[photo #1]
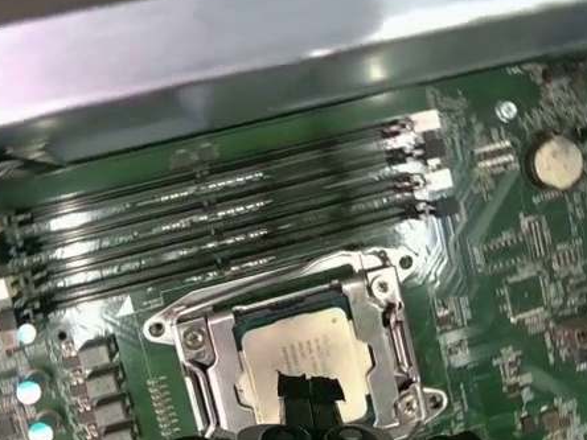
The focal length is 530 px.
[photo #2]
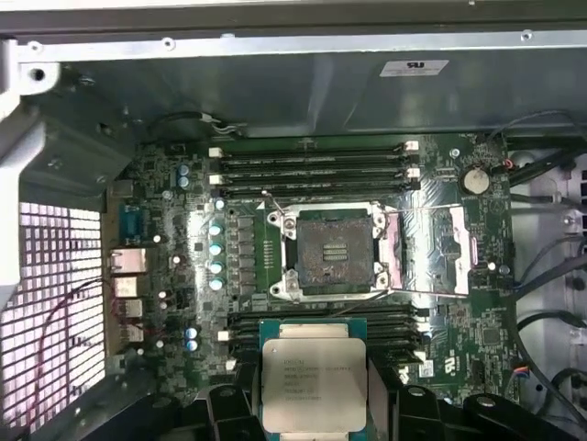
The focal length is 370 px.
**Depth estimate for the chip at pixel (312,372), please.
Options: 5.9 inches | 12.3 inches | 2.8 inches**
5.9 inches

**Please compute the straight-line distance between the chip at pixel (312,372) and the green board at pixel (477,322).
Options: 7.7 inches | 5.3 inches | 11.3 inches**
7.7 inches

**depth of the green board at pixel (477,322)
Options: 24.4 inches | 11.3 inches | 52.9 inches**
11.3 inches

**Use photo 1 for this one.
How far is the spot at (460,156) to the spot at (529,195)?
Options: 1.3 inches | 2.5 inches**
1.3 inches

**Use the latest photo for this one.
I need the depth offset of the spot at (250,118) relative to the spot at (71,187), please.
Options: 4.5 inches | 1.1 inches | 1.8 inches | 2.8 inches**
1.8 inches

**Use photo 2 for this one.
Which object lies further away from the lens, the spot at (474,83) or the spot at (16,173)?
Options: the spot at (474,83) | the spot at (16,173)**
the spot at (474,83)

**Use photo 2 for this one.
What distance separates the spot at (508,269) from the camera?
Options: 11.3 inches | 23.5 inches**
11.3 inches

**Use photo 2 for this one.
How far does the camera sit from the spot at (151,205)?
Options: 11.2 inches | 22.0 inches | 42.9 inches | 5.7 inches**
11.2 inches

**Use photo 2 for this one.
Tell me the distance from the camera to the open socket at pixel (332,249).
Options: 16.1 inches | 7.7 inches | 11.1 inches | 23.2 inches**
11.1 inches

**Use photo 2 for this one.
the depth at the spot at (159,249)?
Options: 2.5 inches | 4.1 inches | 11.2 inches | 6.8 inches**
11.2 inches

